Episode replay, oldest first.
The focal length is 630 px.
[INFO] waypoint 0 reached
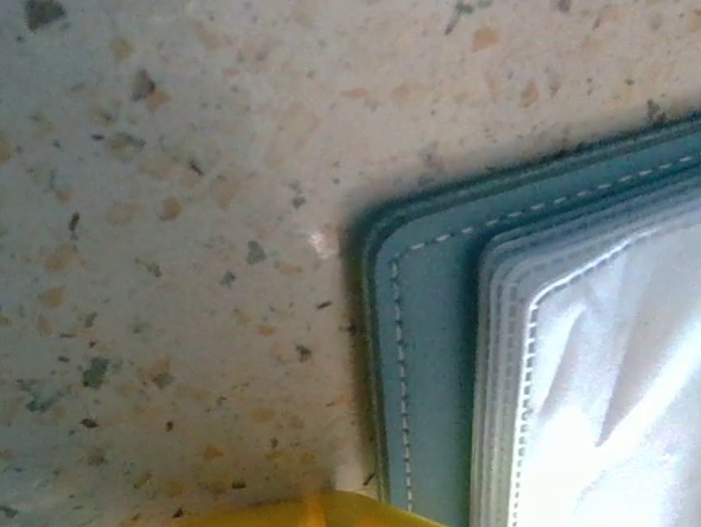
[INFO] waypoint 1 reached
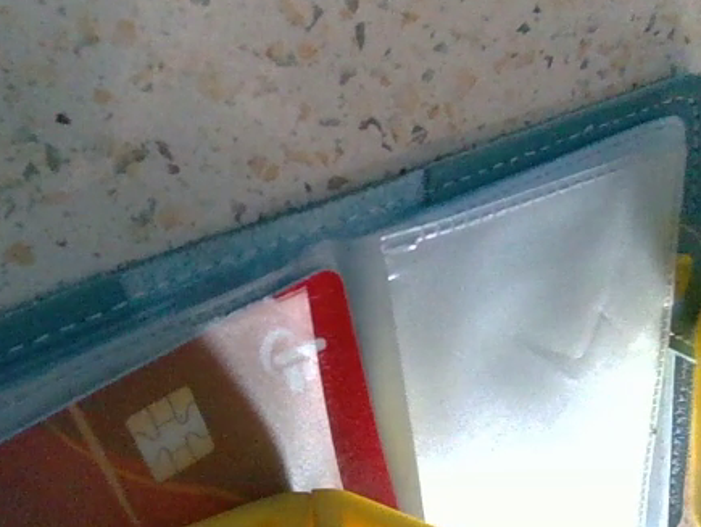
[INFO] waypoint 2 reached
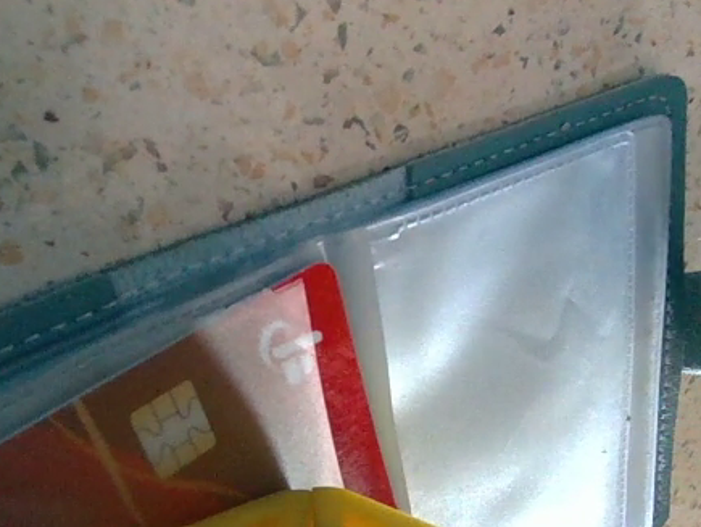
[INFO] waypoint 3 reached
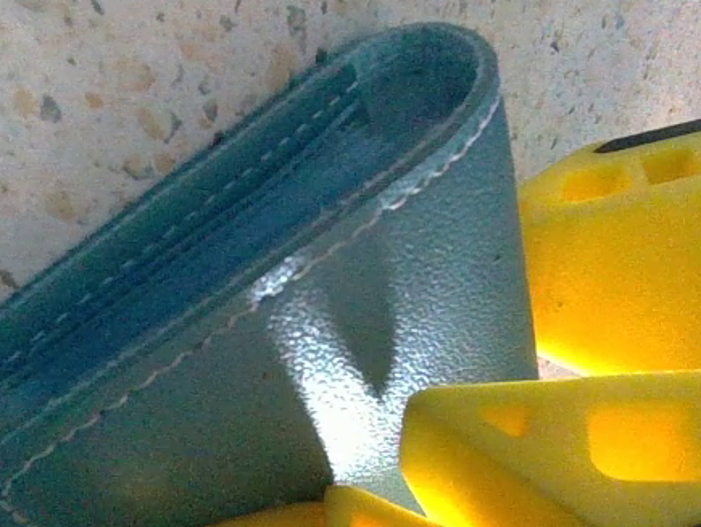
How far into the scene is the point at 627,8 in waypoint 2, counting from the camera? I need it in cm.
~10.8 cm.
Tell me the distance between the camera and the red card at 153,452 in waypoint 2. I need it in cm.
~7.5 cm.
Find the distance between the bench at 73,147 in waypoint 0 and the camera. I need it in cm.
~5.2 cm.
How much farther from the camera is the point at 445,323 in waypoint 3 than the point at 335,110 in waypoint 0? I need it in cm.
2.1 cm.
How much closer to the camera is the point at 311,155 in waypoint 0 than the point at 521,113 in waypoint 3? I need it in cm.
6.6 cm.
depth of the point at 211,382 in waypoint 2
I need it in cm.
~7.8 cm.
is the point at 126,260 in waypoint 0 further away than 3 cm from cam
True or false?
True.
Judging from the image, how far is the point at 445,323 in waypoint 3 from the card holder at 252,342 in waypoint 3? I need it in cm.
~2.8 cm.
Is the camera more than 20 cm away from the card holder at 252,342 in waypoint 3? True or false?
False.
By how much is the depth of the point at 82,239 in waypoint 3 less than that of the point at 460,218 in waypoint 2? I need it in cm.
3.0 cm.
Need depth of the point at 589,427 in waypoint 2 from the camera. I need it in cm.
~12.8 cm.
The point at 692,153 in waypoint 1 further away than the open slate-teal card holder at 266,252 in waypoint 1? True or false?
True.
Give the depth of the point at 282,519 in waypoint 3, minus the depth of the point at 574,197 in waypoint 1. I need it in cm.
-2.6 cm.
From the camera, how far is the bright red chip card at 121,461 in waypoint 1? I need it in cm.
~7.4 cm.
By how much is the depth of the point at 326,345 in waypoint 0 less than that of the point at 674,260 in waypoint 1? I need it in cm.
4.5 cm.
